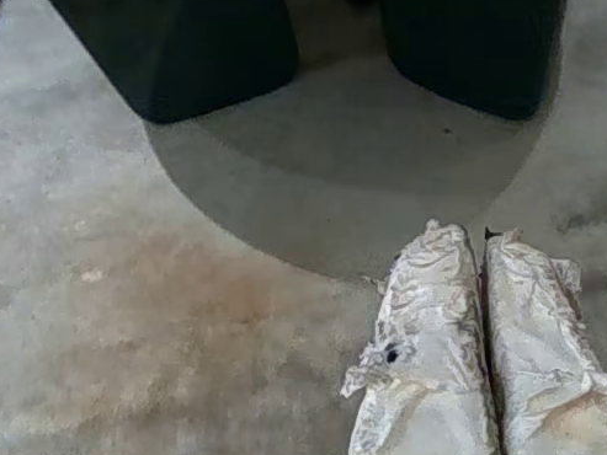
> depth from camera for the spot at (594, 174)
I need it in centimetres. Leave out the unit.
92.9
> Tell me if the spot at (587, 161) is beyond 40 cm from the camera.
Yes
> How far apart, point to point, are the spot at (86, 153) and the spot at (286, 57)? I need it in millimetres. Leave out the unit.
314
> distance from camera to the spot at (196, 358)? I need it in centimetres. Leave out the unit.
90.7
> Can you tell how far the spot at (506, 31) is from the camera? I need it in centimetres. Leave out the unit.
91.5
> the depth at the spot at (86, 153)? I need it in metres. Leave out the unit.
1.182
